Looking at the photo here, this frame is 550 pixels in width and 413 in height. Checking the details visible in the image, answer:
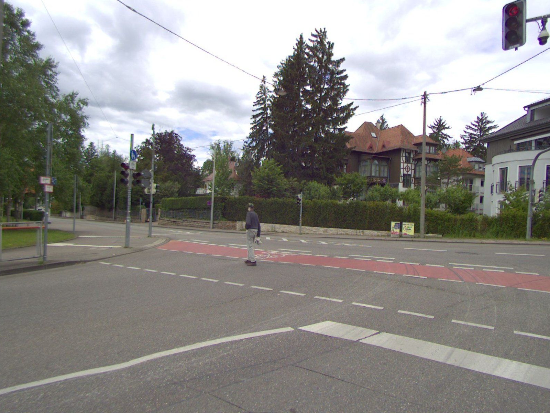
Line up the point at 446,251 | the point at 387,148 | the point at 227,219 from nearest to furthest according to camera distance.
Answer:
the point at 446,251 < the point at 227,219 < the point at 387,148

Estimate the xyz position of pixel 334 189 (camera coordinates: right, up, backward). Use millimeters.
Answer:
(6335, 1720, -36306)

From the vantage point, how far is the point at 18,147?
17.4m

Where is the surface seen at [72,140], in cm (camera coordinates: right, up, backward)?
(-1236, 385, -2042)

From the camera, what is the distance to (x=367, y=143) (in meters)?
55.6

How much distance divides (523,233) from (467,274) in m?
18.9

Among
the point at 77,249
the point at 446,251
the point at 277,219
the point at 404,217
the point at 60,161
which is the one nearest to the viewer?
the point at 77,249

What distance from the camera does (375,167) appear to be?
52.6m

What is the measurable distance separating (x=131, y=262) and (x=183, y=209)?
99.1 feet

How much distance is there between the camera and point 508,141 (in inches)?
1446

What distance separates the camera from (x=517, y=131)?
35347mm

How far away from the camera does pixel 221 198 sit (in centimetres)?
3504

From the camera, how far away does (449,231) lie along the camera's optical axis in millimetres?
24837

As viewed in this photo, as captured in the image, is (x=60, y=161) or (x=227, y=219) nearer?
(x=60, y=161)

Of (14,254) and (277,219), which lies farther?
(277,219)

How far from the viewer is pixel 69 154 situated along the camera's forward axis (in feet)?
64.7

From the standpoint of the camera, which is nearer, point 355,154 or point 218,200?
point 218,200

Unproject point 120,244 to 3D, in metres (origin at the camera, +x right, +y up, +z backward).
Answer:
(-5.96, -1.42, -12.94)

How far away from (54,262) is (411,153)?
51.5m

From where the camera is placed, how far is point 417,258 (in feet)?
34.8

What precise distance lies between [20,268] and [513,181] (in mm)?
37745

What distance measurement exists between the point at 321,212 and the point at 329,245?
14.8 meters

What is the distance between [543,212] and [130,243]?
2617 centimetres
